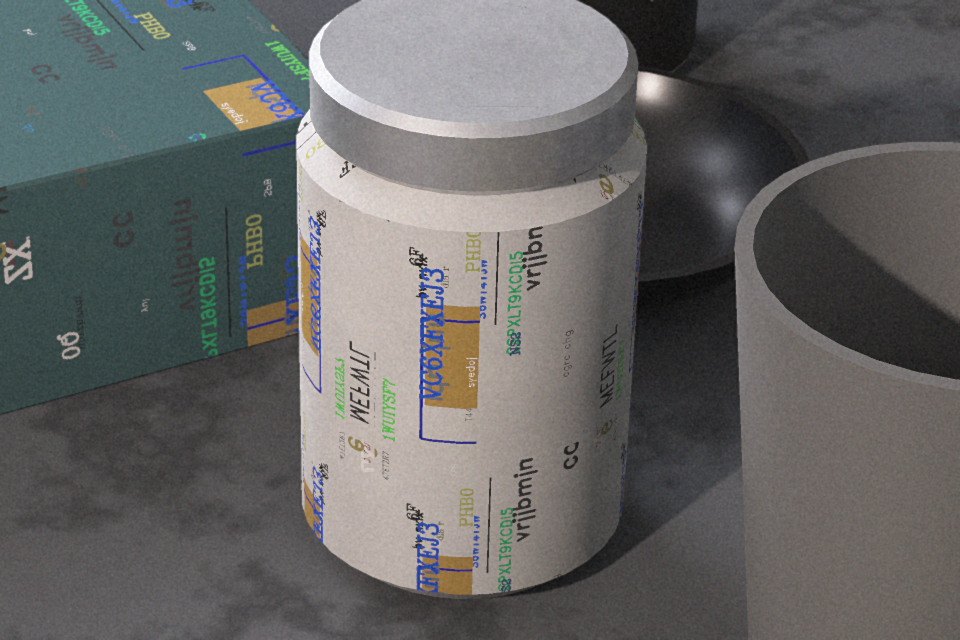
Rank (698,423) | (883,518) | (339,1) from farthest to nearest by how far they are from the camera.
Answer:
(339,1) → (698,423) → (883,518)

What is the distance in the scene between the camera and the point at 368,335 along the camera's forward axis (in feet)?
1.654

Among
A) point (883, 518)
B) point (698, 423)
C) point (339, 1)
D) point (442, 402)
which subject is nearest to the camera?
point (883, 518)

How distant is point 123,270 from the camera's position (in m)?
0.585

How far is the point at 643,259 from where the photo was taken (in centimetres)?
64.2

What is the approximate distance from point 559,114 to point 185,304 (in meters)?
0.145

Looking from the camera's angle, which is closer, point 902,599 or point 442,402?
point 902,599

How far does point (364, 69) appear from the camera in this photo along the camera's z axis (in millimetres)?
494

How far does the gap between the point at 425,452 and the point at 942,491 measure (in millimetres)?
124

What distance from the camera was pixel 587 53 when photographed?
0.501 m

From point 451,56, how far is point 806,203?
76mm

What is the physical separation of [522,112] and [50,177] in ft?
0.422

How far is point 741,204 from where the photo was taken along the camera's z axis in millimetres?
654

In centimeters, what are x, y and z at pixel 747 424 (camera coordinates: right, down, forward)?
(4.5, 1.8, 45.1)

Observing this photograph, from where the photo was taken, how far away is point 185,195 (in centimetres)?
58.3

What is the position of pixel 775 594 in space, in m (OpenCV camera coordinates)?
(0.051, 0.047, 0.460)

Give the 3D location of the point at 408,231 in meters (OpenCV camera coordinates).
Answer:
(-0.013, -0.016, 0.487)

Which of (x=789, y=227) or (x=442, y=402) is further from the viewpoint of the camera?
(x=442, y=402)

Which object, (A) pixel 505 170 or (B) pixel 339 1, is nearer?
(A) pixel 505 170

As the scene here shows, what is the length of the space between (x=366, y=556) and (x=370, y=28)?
0.106 metres

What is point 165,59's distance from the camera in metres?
0.609

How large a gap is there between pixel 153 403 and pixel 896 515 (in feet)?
0.713

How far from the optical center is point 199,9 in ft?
2.069
